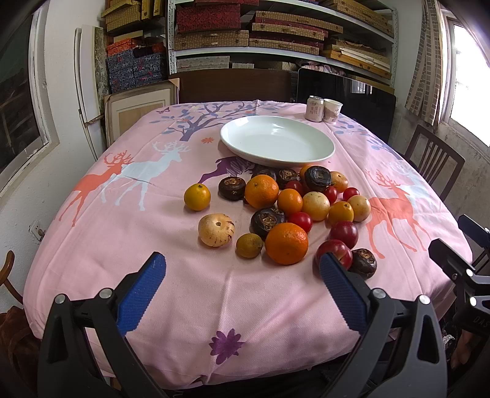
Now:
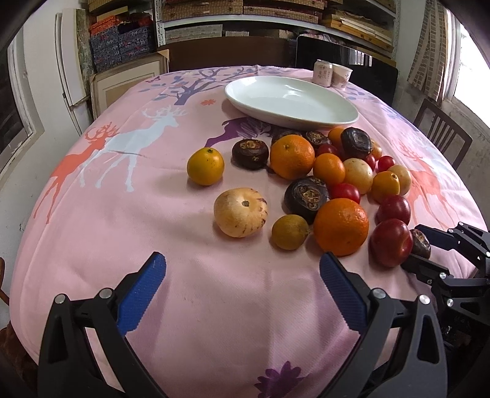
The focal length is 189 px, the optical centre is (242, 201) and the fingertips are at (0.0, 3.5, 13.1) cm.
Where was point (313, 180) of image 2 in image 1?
[273, 209]
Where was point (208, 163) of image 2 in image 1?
[198, 195]
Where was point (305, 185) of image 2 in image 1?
[265, 213]
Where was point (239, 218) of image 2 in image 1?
[212, 233]
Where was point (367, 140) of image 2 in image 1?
[327, 176]
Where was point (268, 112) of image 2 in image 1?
[250, 154]
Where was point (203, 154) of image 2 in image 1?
[195, 188]
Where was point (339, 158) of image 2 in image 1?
[299, 192]
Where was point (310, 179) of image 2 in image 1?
[271, 209]
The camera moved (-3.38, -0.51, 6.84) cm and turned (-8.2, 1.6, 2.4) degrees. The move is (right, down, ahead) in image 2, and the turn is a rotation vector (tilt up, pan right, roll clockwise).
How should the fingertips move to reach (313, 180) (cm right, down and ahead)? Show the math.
In image 1: (273, 209)
Lens distortion: small
With the camera's turn undone = (273, 209) rotated by (8.2, -1.6, -2.4) degrees = (267, 181)
Shift in x = 267 - 313 = -46 px
Pixels from centre = 267 - 242 = 25 px
Depth = (focal length × move right - pixels from centre × move ahead) / shift = (189 × (-3.38) - 25 × 6.84) / (-46) = (-638.82 - 171) / (-46) = -809.82 / (-46) = 17.6 cm
Right of the camera ≈ 7.0 cm
Down from the camera ≈ -2.1 cm
Offset = (right, down, depth) - fingertips = (7.0, -2.1, 17.6) - (0.0, 3.5, 13.1) = (7.0, -5.6, 4.5) cm
Between the fingers? no
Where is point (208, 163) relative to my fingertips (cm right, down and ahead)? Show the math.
In image 1: (198, 195)
Lens distortion: small
With the camera's turn undone = (198, 195) rotated by (8.2, -1.6, -2.4) degrees = (191, 169)
Shift in x = 191 - 208 = -17 px
Pixels from centre = 191 - 242 = -51 px
Depth = (focal length × move right - pixels from centre × move ahead) / shift = (189 × (-3.38) - (-51) × 6.84) / (-17) = (-638.82 - (-348.84)) / (-17) = -289.98 / (-17) = 17.1 cm
Right of the camera ≈ -3.2 cm
Down from the camera ≈ -3.6 cm
Offset = (right, down, depth) - fingertips = (-3.2, -3.6, 17.1) - (0.0, 3.5, 13.1) = (-3.2, -7.1, 4.0) cm
Between the fingers? no
